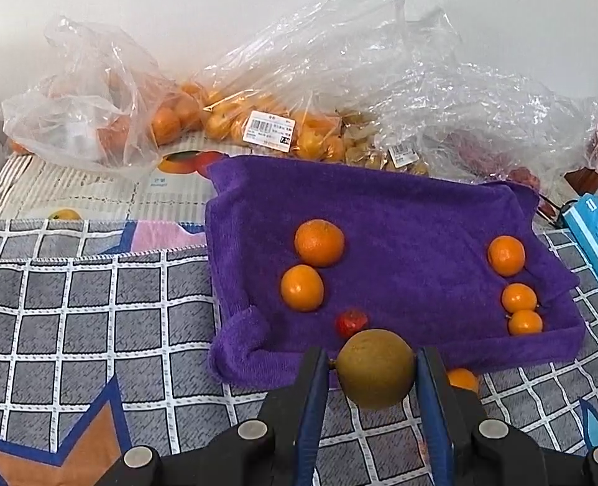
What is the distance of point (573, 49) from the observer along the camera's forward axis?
442 millimetres

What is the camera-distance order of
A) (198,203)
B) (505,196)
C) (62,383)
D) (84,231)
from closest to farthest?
1. (62,383)
2. (84,231)
3. (198,203)
4. (505,196)

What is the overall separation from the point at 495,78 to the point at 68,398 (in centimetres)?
47.6

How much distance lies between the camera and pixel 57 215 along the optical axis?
0.301 m

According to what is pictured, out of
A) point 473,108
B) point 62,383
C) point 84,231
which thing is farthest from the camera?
point 473,108

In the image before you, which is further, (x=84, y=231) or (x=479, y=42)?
(x=479, y=42)

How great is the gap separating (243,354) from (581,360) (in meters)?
0.338

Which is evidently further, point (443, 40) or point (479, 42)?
point (479, 42)

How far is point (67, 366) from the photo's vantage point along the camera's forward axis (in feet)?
0.729

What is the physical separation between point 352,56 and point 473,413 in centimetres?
41.4

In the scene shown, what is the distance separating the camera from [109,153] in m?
0.336

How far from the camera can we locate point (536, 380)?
28.1cm

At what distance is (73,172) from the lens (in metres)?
0.346

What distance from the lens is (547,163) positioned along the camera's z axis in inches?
19.78

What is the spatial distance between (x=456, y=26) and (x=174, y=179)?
0.404m

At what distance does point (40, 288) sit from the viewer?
0.840ft

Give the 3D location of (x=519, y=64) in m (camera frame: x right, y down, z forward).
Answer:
(0.323, -0.281, 0.469)

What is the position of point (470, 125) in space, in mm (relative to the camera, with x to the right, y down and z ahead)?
(193, -139, 396)

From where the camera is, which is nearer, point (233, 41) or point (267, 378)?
point (267, 378)

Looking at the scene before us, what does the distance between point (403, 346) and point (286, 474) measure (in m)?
0.062

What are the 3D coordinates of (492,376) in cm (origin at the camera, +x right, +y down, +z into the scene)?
(16.0, 11.4, 28.0)

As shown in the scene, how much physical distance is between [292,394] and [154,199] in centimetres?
29.5

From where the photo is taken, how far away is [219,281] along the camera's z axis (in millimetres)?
258
